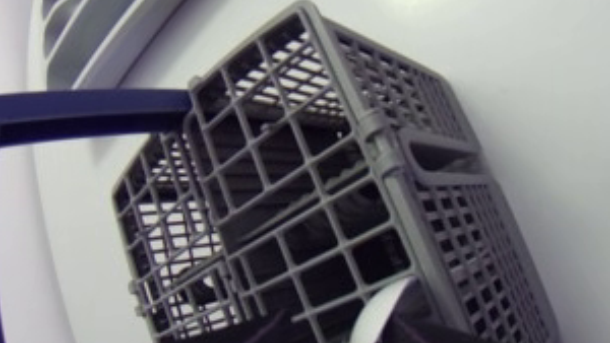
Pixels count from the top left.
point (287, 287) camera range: 15 centimeters
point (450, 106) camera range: 21 centimeters
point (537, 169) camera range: 21 centimeters
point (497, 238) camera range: 17 centimeters
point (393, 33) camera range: 26 centimeters
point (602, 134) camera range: 19 centimeters
